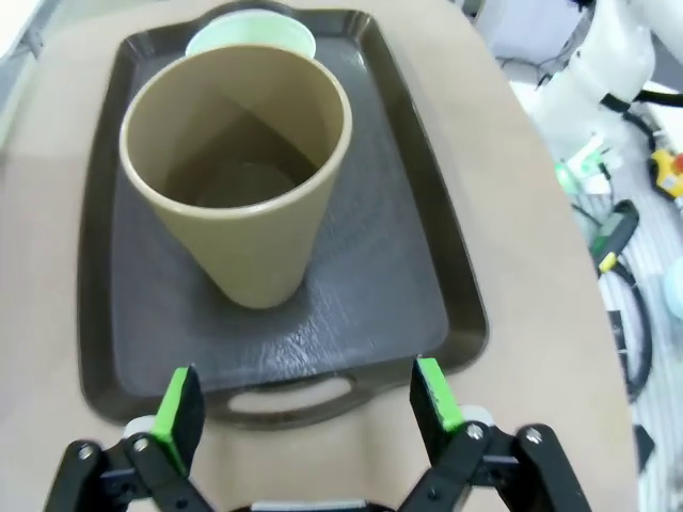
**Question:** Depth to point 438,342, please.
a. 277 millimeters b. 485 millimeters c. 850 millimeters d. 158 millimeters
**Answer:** a

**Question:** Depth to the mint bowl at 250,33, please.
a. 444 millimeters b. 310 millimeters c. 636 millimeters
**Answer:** b

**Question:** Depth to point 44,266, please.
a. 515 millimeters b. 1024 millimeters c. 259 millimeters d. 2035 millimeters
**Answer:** c

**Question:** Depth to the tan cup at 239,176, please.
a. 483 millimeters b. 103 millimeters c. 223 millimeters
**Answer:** c

